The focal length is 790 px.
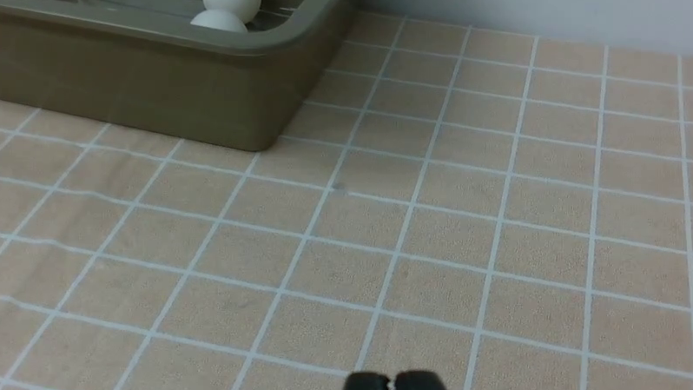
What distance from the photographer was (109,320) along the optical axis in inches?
14.35

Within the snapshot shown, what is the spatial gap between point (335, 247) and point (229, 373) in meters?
0.091

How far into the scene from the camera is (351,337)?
357mm

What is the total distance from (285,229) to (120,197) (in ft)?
0.311

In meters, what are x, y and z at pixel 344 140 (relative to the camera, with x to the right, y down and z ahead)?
(-0.001, -0.033, 0.475)

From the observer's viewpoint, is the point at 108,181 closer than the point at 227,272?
No

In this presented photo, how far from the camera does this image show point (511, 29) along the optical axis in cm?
58.0

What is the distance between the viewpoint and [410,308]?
1.215 feet

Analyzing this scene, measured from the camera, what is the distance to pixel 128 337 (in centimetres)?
35.7

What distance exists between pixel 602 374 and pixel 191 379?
0.588 ft

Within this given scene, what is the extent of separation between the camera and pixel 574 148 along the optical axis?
469mm

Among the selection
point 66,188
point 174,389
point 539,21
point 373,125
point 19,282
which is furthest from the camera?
point 539,21

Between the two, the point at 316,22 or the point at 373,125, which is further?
the point at 373,125

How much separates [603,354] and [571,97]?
21.4 cm

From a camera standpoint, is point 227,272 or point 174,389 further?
point 227,272

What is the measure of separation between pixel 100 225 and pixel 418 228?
6.55 inches

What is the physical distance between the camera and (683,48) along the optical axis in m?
0.548

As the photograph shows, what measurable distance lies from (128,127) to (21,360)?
176 mm

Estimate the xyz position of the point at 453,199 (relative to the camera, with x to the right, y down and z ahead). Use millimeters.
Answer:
(59, 2, 433)

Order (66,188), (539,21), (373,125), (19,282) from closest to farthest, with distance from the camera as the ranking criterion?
(19,282), (66,188), (373,125), (539,21)

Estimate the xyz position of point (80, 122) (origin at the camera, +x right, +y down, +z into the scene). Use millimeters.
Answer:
(-161, -44, 486)

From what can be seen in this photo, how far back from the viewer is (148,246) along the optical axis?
403 mm

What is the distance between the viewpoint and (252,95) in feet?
1.379
